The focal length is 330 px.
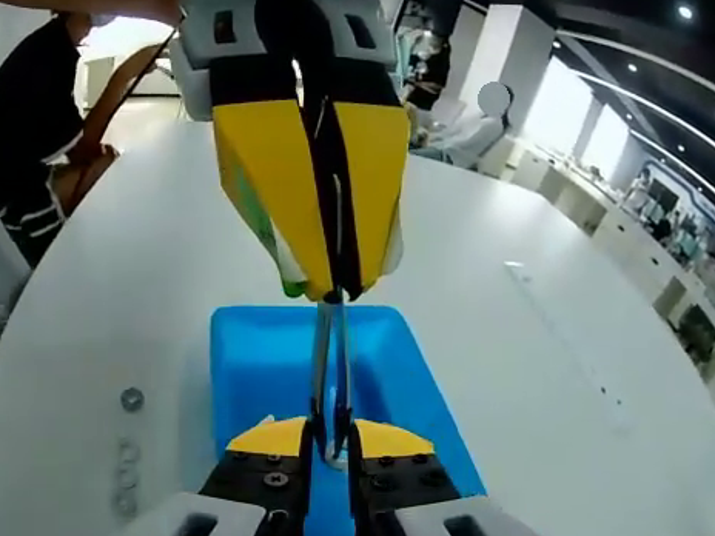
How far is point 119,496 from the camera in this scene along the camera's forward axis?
10.4cm

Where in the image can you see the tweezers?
[325,359]

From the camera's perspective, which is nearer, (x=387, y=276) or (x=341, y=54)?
(x=341, y=54)

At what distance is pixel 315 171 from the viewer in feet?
0.23

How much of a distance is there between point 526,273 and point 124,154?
2.147ft

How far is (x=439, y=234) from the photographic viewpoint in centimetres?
45.8

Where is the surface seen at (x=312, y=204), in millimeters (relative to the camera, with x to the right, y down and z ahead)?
(-10, -14, 71)

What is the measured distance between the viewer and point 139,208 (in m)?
0.30

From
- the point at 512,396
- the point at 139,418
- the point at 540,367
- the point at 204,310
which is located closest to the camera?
the point at 139,418

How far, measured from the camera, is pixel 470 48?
3399mm

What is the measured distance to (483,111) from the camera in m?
1.90

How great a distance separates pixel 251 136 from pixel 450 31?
186.3cm

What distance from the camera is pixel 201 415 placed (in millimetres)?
165

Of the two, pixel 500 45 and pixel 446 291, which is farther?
pixel 500 45

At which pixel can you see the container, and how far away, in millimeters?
(251,359), 193 millimeters

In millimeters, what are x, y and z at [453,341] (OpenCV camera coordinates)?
(90, 67, 288)

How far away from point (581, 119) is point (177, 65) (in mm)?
5767

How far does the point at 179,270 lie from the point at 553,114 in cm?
518.3

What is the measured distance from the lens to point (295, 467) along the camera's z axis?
0.07 metres
